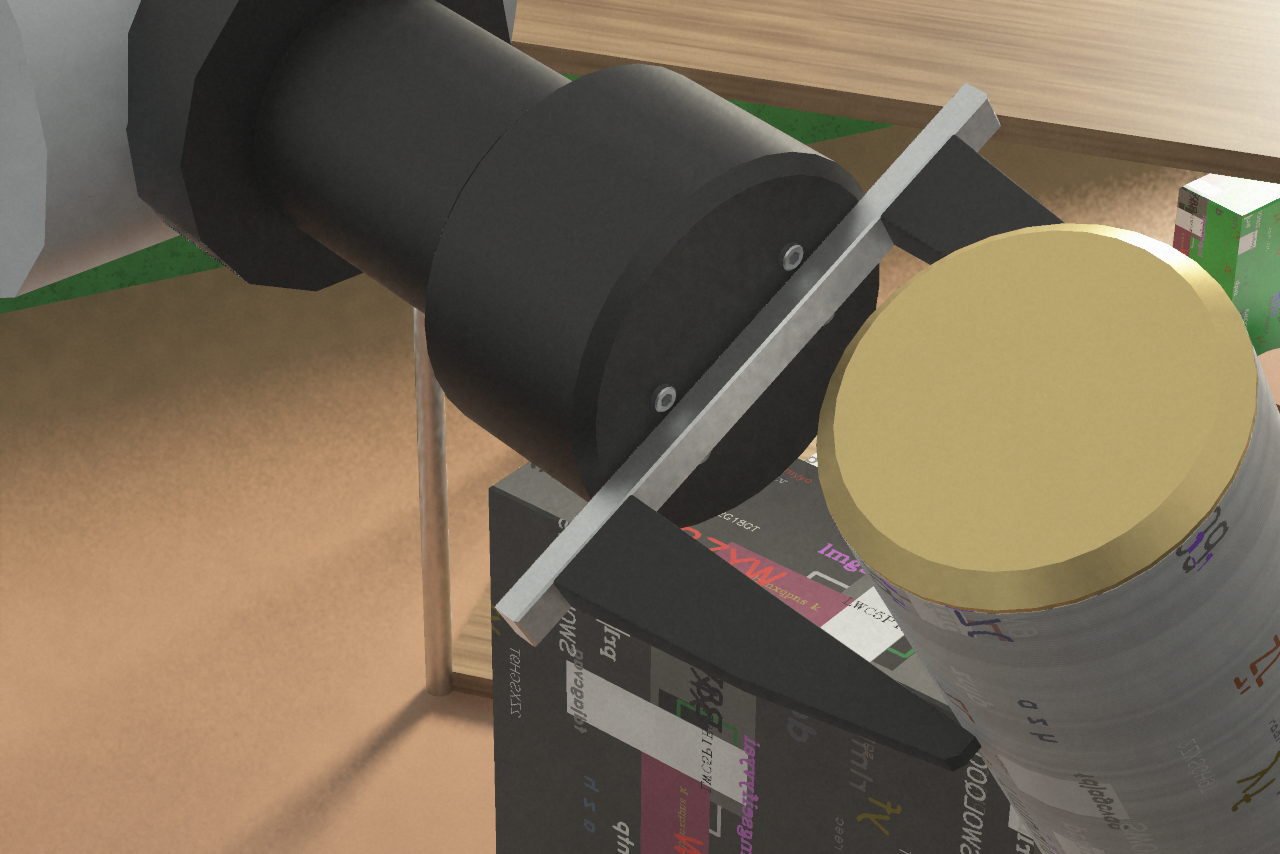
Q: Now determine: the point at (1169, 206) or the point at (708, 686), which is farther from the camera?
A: The point at (1169, 206)
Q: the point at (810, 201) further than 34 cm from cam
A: Yes
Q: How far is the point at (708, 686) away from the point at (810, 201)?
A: 24.0 cm
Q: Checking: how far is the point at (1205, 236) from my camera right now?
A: 114.6 cm
